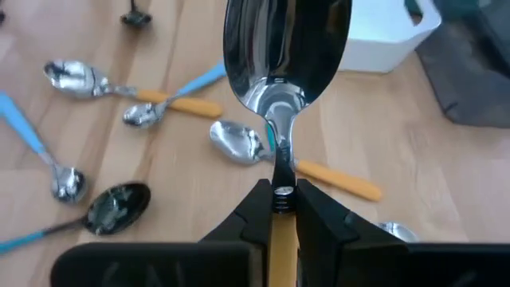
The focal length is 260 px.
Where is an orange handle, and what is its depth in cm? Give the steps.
Position in the image: (356, 186)
Endpoints: (298, 162), (381, 195)
Apparent size = sqrt((381 - 298)^2 + (195 - 162)^2) = 89 px
Actual size: about 9.4 cm
Depth = focal length * actual size / apparent size = 260 * 9.4 / 89 = 27.5 cm
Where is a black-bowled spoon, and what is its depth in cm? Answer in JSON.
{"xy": [117, 207], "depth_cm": 21.7}
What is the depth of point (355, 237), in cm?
6.0
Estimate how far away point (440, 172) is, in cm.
30.0
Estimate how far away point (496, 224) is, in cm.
27.7
